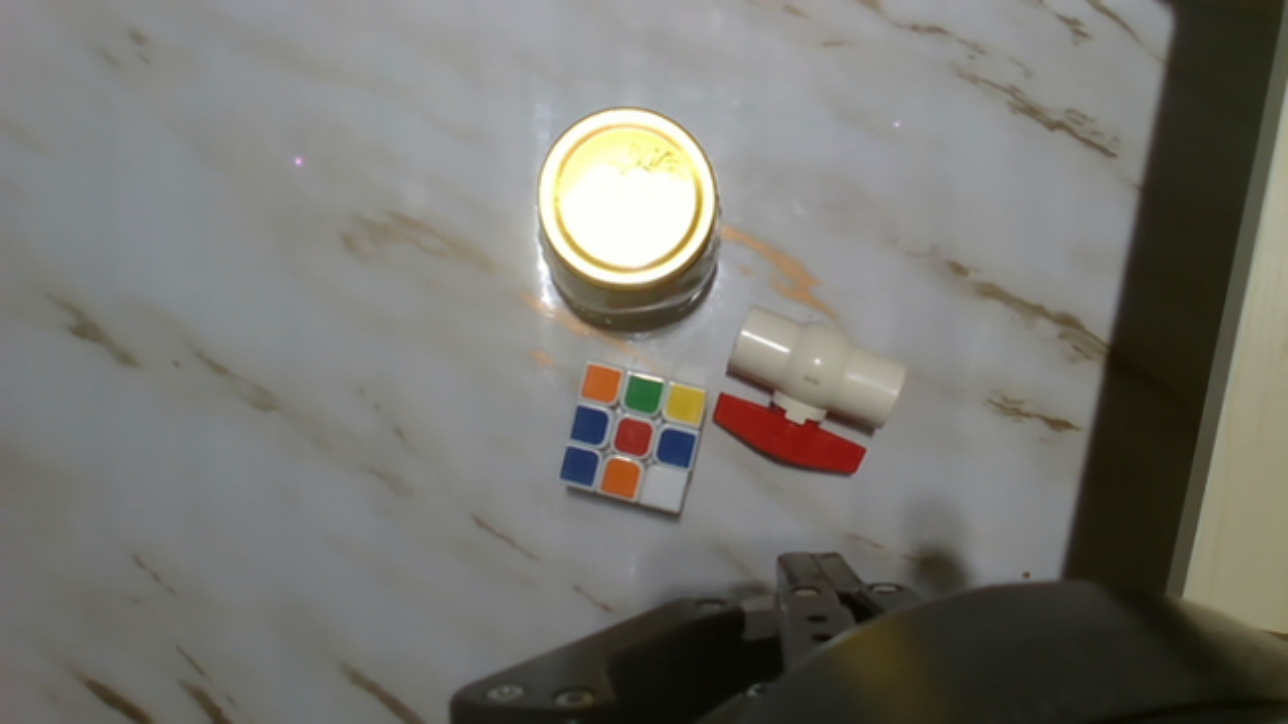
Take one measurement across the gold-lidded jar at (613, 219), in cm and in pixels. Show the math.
Actual size ≈ 7.0 cm
Edges: (540, 219), (717, 219)
Size in the image = 717 - 540 = 177 px
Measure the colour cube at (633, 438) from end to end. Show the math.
Actual size ≈ 5.5 cm
Edges: (618, 500), (650, 375)
Size in the image = sqrt((650 - 618)^2 + (500 - 375)^2) = 129 px
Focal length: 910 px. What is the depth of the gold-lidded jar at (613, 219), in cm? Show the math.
Depth = focal length * actual size / size in the image = 910 * 7.0 / 177 = 36.0 cm
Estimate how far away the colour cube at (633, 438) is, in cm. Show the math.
Depth = focal length * actual size / size in the image = 910 * 5.5 / 129 = 38.8 cm
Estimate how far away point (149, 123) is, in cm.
44.6
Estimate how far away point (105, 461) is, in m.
0.440
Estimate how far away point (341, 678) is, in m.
0.436
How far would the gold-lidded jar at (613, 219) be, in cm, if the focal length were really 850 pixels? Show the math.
Depth = focal length * actual size / size in the image = 850 * 7.0 / 177 = 33.6 cm
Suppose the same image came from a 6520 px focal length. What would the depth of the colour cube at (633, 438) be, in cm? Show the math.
Depth = focal length * actual size / size in the image = 6520 * 5.5 / 129 = 278.0 cm
